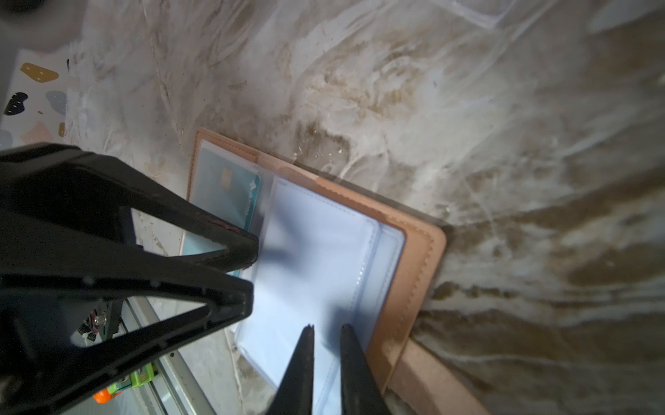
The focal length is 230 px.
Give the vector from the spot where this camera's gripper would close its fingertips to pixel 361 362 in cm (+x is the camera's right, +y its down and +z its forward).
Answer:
(1.1, -0.5, -2.1)

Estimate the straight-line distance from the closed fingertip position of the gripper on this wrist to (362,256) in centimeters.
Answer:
3.5

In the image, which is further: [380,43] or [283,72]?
[283,72]

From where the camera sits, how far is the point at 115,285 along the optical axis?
2.68 inches

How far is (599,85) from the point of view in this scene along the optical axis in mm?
62

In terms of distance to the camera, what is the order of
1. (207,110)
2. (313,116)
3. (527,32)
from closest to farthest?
(527,32) → (313,116) → (207,110)

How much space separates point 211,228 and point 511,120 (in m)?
0.123

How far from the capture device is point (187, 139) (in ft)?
0.578

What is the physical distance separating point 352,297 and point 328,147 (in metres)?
0.063

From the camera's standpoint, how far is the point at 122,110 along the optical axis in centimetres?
24.9

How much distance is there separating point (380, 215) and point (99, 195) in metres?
0.117

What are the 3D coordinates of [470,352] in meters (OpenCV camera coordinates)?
(0.048, 0.046, 0.078)

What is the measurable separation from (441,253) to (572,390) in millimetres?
47

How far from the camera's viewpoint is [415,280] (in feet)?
0.277

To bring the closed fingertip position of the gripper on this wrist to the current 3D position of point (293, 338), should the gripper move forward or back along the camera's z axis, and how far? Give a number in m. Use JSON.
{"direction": "forward", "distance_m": 0.018}

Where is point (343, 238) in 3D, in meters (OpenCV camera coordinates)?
(0.006, 0.013, 0.099)

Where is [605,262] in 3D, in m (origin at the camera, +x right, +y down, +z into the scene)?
(0.073, 0.014, 0.061)

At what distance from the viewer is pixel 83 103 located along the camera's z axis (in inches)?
13.14

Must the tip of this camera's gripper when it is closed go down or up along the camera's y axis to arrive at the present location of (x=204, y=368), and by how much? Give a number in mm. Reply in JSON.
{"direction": "down", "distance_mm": 60}

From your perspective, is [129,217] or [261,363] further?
[261,363]

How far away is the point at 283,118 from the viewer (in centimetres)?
12.3

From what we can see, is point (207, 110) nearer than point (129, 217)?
No

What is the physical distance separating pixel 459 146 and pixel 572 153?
1.11 inches

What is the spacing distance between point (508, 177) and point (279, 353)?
122mm

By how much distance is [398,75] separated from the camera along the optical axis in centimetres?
9.0

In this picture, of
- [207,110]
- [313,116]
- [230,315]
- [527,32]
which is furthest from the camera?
[207,110]

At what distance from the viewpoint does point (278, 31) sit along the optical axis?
0.407 ft
